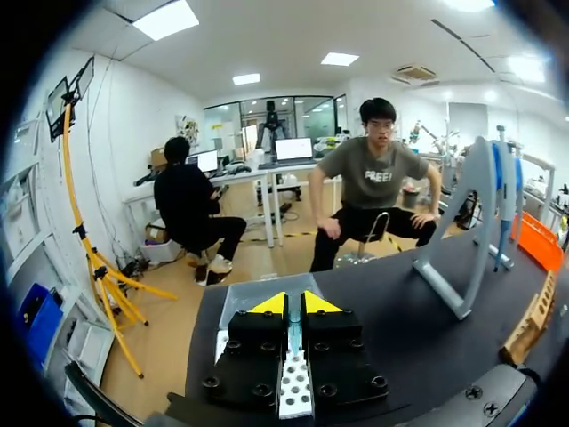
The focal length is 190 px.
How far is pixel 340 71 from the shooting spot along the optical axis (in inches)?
127.66

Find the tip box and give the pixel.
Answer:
(293, 392)

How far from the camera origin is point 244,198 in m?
3.337

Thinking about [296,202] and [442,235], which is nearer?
[442,235]

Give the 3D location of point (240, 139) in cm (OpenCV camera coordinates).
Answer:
(-158.1, -249.6, 510.4)

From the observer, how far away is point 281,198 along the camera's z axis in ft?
10.387

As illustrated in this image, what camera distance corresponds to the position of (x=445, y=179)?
7.024ft

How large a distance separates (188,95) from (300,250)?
4459 mm

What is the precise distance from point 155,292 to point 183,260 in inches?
27.57

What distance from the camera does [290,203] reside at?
112.51 inches

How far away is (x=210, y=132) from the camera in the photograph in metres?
4.819

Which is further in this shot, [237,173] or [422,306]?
[237,173]

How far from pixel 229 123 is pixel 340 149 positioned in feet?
16.640

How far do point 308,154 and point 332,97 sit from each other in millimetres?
4533

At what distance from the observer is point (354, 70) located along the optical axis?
10.119 ft

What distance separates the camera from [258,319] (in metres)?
0.078

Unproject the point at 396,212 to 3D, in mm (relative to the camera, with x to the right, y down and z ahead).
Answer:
(659, -68, 1086)

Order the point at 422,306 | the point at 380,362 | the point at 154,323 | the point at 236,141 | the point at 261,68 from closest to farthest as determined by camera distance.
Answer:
the point at 380,362 → the point at 422,306 → the point at 154,323 → the point at 261,68 → the point at 236,141
